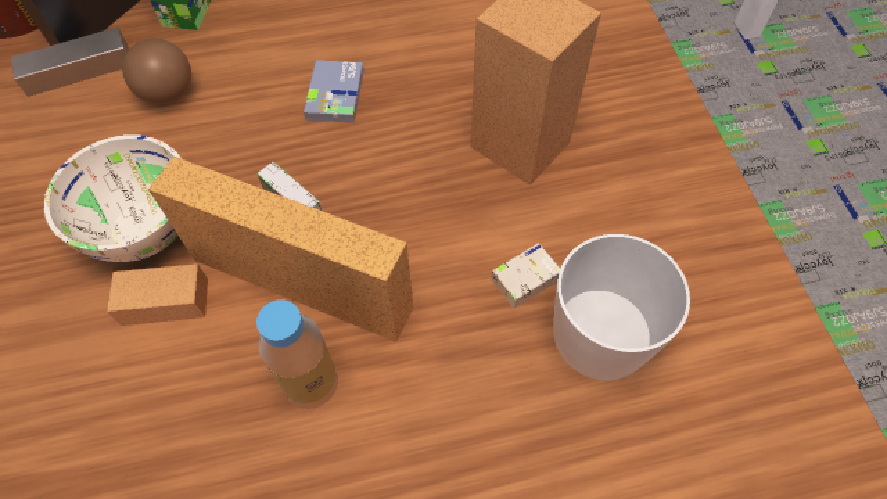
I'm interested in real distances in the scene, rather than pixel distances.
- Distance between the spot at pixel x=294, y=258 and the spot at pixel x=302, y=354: 83mm
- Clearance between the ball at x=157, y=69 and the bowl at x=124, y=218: 78mm
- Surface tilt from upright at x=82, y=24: 0 degrees
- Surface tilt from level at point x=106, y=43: 1 degree
